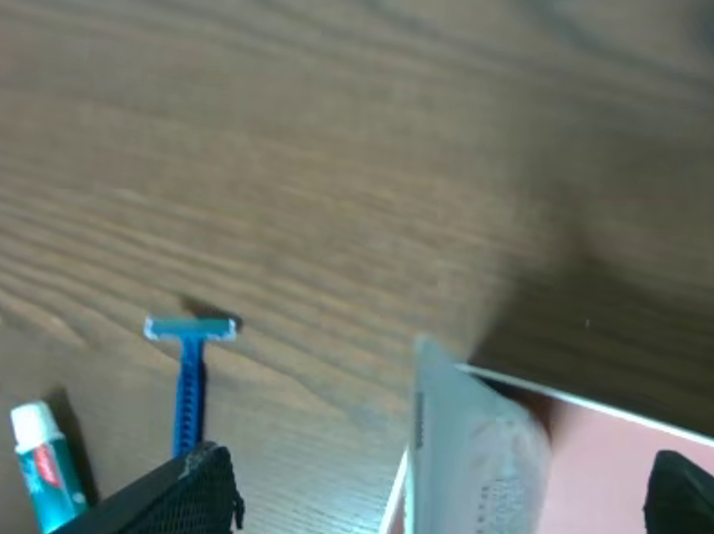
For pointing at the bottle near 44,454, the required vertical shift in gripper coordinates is down.
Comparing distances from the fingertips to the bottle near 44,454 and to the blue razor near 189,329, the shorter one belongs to the blue razor.
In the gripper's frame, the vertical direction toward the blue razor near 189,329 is down.
